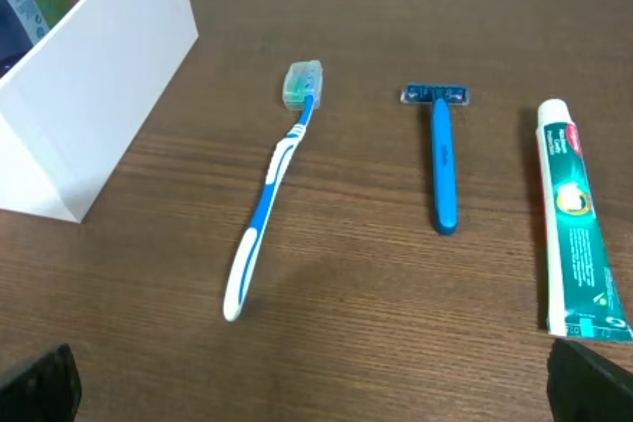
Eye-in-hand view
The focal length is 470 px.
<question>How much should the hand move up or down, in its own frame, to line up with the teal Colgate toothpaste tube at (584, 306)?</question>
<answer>down by 5.9 centimetres</answer>
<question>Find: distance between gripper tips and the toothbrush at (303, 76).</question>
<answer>25.0 centimetres</answer>
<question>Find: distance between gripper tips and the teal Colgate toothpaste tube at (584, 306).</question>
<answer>17.1 centimetres</answer>
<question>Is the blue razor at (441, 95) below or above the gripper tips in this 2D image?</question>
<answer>above</answer>
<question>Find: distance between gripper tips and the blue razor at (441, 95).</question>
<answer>25.2 centimetres</answer>
